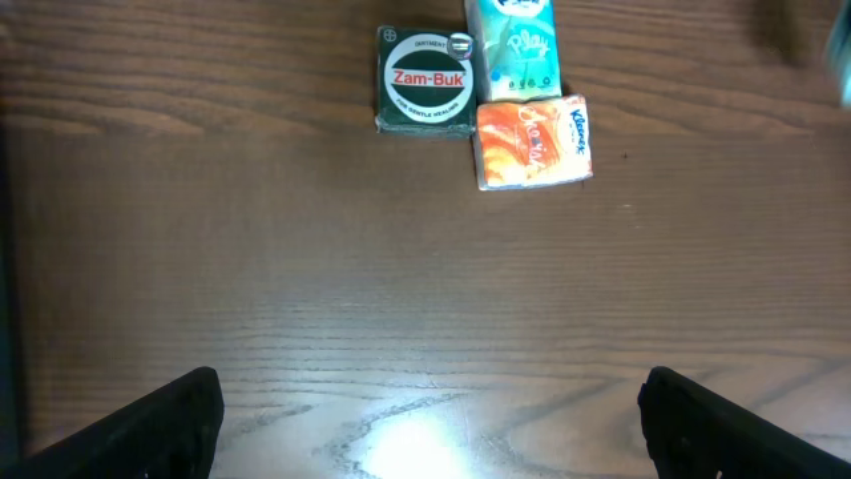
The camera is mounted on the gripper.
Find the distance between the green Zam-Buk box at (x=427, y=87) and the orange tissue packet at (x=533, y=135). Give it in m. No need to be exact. Somewhere around 0.07 metres.
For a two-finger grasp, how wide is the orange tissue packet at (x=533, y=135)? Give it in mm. I'd put it at 74 millimetres.
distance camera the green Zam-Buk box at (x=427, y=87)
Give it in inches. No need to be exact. Around 11 inches.
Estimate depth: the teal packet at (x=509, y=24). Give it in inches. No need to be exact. I'd say 11 inches.
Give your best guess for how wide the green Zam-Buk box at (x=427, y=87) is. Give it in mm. Probably around 60 millimetres.
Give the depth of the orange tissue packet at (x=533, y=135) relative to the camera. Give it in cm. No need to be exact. The camera is 27 centimetres from the orange tissue packet at (x=533, y=135).
